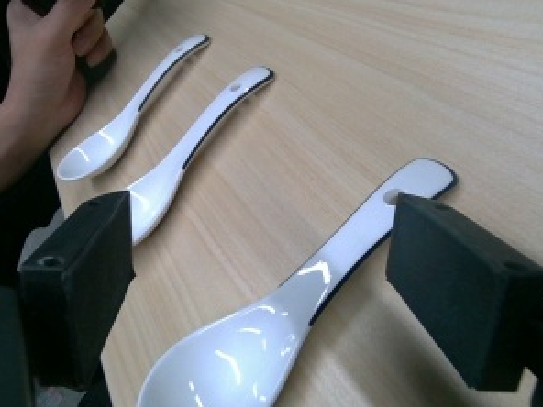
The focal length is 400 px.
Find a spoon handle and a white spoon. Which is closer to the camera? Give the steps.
Spoon handle: at (422, 178), depth ≈ 13.1 cm
White spoon: at (153, 191), depth ≈ 20.9 cm
Depths: 13.1 < 20.9
Closer: spoon handle
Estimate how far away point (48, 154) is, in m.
0.351
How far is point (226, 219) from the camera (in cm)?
18.6
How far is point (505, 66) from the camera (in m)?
0.137
